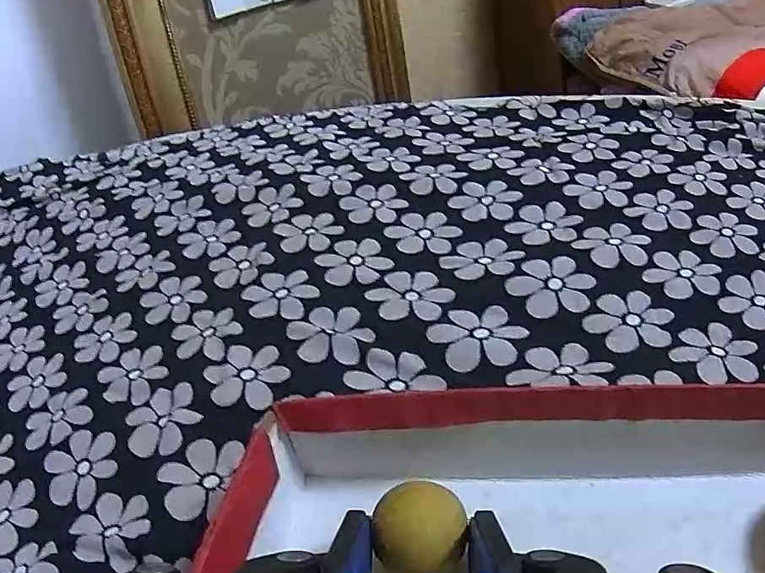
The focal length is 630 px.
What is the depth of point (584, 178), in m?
0.335
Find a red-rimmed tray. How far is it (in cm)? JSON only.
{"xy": [595, 405], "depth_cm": 17.1}
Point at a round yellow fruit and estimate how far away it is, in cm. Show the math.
Position in the image: (420, 532)
Edges: (398, 571), (441, 485)
Size in the image = √((441 − 398)² + (571 − 485)²) = 96 px
Real size ≈ 2.3 cm
Distance = focal length × real size ÷ size in the image = 630 × 2.3 ÷ 96 = 15.1 cm
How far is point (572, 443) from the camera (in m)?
0.179
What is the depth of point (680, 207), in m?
0.306
